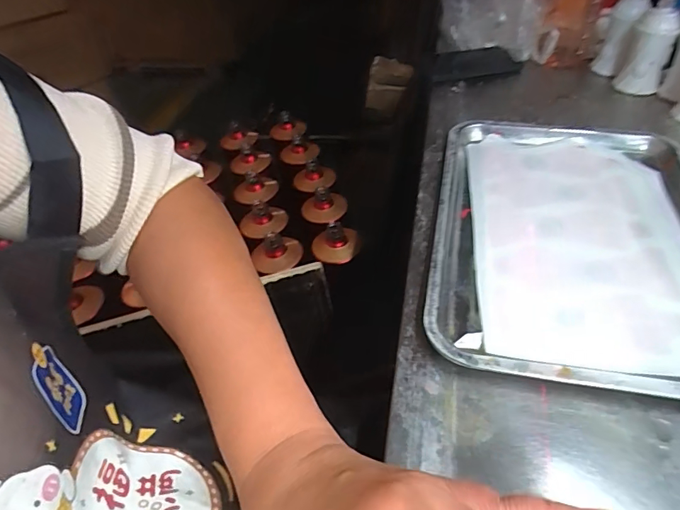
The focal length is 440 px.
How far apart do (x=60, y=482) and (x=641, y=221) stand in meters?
0.482

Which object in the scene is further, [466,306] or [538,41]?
[538,41]

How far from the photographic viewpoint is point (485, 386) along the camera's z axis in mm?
313

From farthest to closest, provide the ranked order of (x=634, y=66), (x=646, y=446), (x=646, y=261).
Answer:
(x=634, y=66)
(x=646, y=261)
(x=646, y=446)

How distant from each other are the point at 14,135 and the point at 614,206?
48.7 centimetres

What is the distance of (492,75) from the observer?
0.680 meters

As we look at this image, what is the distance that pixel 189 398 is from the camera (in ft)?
0.969

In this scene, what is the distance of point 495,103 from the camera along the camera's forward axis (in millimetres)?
659

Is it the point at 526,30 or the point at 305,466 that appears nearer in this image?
the point at 305,466

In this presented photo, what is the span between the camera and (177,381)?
30.9 centimetres

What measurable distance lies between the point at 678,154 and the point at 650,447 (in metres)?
0.347

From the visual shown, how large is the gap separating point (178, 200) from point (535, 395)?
280mm

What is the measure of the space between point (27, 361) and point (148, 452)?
3.60 inches

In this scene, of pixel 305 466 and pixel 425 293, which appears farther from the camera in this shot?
pixel 425 293

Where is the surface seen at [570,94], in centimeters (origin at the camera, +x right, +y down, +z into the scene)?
(33.8, -23.6, 62.3)

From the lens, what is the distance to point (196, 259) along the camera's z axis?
27.8 centimetres

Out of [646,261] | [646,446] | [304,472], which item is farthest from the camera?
[646,261]

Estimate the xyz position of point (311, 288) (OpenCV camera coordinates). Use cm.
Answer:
(-3.5, 4.2, 56.8)

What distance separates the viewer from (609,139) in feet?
1.632

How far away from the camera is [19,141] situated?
0.747ft

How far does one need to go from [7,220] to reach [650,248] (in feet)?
1.570

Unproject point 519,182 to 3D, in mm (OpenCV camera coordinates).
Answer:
(196, -79, 469)

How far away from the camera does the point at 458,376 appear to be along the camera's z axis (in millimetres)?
320
